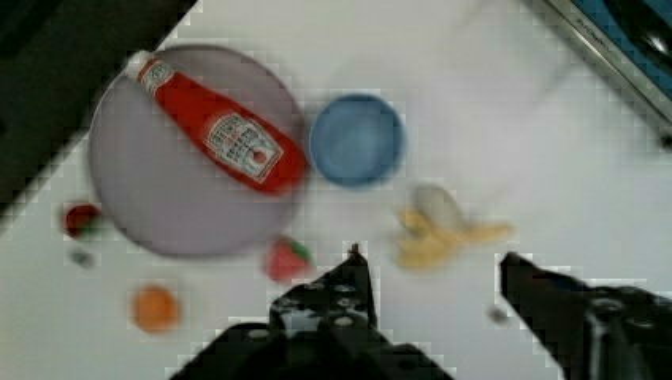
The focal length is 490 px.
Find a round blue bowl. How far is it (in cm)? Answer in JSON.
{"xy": [355, 140], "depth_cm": 56.0}
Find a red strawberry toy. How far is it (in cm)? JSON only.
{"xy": [287, 260], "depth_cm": 55.0}
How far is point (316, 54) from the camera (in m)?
0.57
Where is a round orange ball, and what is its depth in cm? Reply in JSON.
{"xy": [154, 307], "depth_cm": 55.0}
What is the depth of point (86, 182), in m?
0.57
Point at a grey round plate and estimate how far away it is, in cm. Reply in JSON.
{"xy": [149, 206], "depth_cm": 56.8}
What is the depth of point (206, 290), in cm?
56.7
